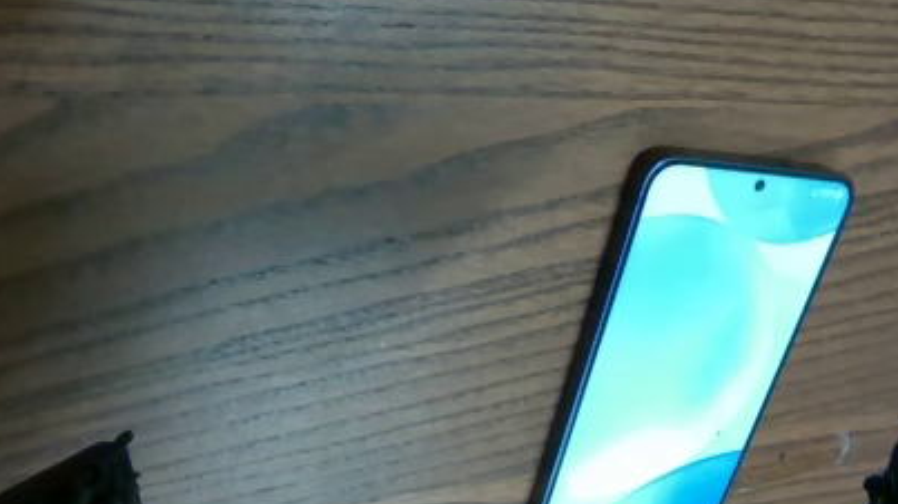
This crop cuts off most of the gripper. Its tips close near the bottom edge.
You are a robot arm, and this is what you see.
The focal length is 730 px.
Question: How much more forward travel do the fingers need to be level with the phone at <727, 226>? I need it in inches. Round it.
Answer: ~4 in

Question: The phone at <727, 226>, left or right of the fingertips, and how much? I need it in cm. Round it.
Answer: 7 cm right

